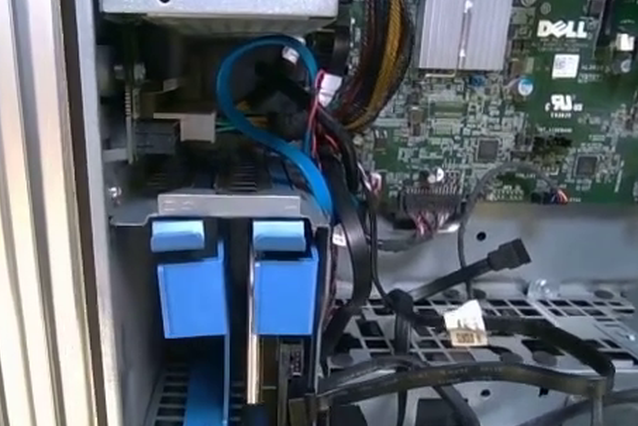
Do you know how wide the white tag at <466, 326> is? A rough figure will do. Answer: 12 mm.
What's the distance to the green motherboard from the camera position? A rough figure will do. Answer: 301 mm.
